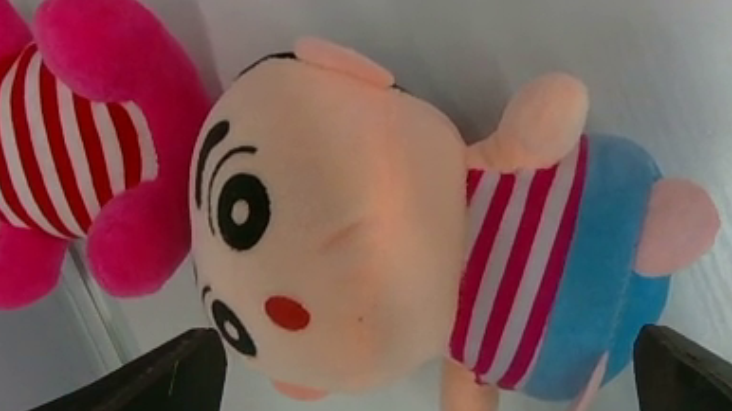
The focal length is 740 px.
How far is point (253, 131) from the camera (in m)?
0.215
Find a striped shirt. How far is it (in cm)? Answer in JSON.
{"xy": [52, 154], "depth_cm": 27.4}
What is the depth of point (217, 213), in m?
0.223
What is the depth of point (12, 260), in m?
0.297
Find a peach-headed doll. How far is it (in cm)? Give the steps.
Pixel: (366, 245)
Edge pixels: (193, 163), (662, 308)
Apparent size = sqrt((662 - 193)^2 + (308 - 163)^2) = 491 px
True size: about 15.2 cm
Depth = focal length * true size / apparent size = 740 * 15.2 / 491 = 22.9 cm
